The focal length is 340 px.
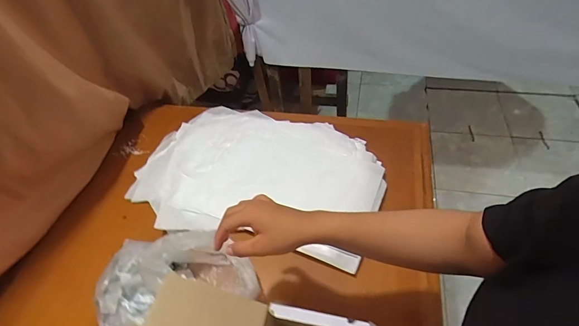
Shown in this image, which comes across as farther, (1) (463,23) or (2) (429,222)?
(1) (463,23)

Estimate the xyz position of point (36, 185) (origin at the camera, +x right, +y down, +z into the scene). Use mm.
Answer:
(-490, 43, 664)

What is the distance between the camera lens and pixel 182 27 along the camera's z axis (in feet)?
3.317

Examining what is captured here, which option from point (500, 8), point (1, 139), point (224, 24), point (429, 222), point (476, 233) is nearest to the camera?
point (476, 233)

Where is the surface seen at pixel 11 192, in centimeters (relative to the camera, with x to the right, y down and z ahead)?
(-50.9, 5.4, 62.9)

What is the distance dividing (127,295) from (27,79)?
0.377 metres

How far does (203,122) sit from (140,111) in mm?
205

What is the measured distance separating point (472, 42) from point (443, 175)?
0.755m

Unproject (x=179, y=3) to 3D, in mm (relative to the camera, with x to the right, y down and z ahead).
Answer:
(-312, -454, 977)

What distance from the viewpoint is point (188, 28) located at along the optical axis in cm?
103.8

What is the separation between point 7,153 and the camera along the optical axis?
59.3 cm

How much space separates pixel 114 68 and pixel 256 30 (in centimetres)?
44.6

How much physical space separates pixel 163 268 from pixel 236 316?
5.61 inches

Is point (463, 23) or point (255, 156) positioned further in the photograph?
point (463, 23)

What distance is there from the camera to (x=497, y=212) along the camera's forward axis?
1.192 ft

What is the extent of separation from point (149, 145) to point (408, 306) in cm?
69.0

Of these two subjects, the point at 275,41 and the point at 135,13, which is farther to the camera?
the point at 275,41

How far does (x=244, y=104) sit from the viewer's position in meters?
2.018

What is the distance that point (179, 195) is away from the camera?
72.0 centimetres

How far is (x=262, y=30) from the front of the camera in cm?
108.5

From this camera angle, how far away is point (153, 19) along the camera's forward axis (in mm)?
917

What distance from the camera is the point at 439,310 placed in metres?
0.558

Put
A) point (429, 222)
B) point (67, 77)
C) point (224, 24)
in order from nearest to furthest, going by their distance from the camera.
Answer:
point (429, 222) → point (67, 77) → point (224, 24)
